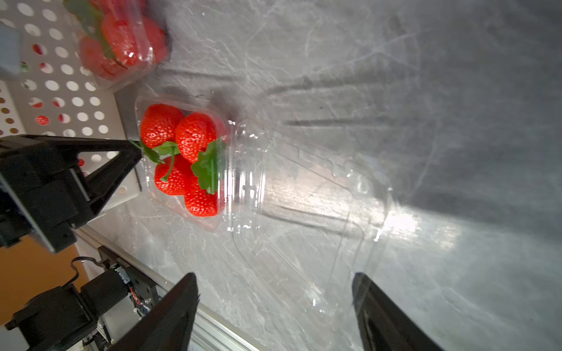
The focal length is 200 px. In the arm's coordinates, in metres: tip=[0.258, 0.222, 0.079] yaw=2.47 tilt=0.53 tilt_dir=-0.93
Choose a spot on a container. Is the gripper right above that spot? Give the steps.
Container: at (303, 213)
Going straight down, the gripper lands at: (319, 215)
Gap right in the picture ~ -0.014 m
Gap up in the picture ~ -0.002 m
Picture right, in the arm's axes = (cos(yaw), sin(yaw)) = (cos(2.47), sin(2.47)) = (-0.783, 0.622)
Picture up, in the arm's axes = (-sin(yaw), cos(yaw)) = (-0.622, -0.783)
Move = gap right * picture right + gap up * picture up = -0.014 * (-0.783, 0.622) + (-0.002) * (-0.622, -0.783) = (0.012, -0.007) m
Target = tip + move = (0.258, 0.222) + (0.012, -0.007) = (0.270, 0.215) m
Length of the move = sqrt(0.012**2 + (-0.007)**2) = 0.014 m
Lined up (within 0.02 m)? 0.014 < 0.02, so yes
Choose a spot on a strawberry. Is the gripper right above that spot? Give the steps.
Strawberry: at (162, 117)
Going straight down, the gripper lands at: (319, 215)
Gap right in the picture ~ -0.131 m
Gap up in the picture ~ 0.064 m
Picture right, in the arm's axes = (cos(yaw), sin(yaw)) = (cos(2.47), sin(2.47)) = (-0.783, 0.622)
Picture up, in the arm's axes = (-sin(yaw), cos(yaw)) = (-0.622, -0.783)
Move = gap right * picture right + gap up * picture up = -0.131 * (-0.783, 0.622) + 0.064 * (-0.622, -0.783) = (0.063, -0.132) m
Target = tip + move = (0.258, 0.222) + (0.063, -0.132) = (0.321, 0.090) m
Length of the move = sqrt(0.063**2 + (-0.132)**2) = 0.146 m
Lined up (within 0.02 m)? 0.146 >= 0.02, so no
